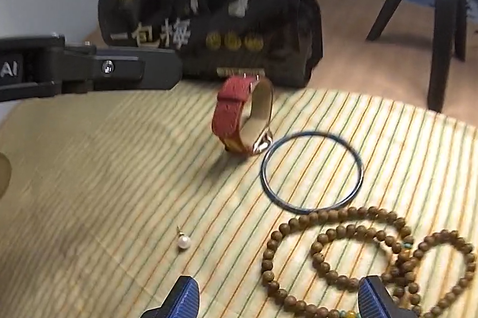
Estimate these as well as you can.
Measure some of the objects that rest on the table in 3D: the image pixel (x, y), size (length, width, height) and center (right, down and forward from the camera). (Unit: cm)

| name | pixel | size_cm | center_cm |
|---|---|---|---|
| red watch | [251, 136] | [5.9, 2.5, 5.2] | [0.6, -3.1, 21.1] |

